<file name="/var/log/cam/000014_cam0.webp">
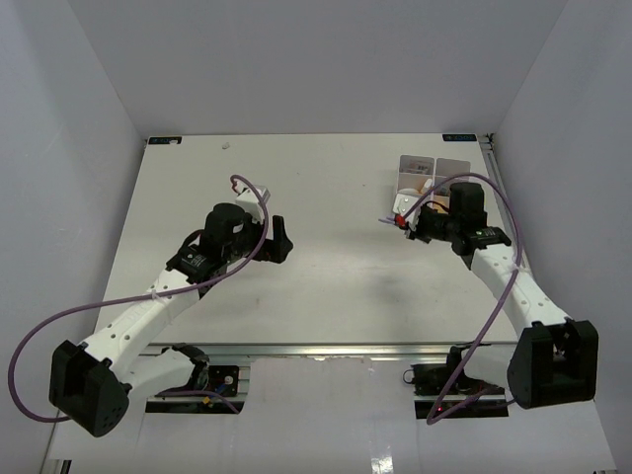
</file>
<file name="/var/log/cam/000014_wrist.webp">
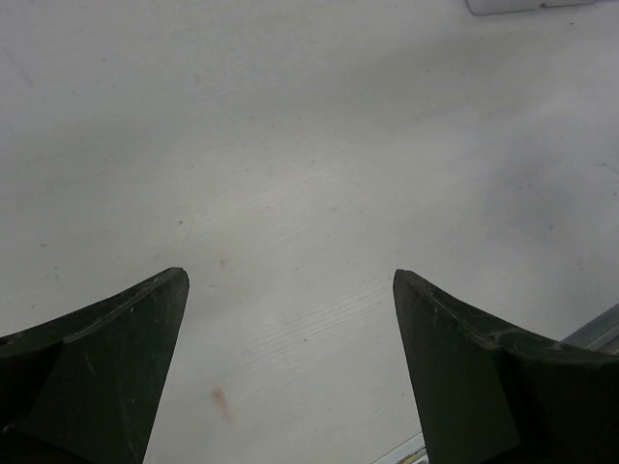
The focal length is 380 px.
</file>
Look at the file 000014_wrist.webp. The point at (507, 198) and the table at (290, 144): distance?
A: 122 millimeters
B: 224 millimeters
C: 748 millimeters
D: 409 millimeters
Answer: B
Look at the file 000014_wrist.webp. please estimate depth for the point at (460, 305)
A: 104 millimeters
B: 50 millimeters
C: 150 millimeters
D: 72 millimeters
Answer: A
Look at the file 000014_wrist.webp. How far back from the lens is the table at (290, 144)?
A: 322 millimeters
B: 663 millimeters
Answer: A
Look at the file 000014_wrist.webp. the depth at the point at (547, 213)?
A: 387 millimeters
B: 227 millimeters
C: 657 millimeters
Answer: A
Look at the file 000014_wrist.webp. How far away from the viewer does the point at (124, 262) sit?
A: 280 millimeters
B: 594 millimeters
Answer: A
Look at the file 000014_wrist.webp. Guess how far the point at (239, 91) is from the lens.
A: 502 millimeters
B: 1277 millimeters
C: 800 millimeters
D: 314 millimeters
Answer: D
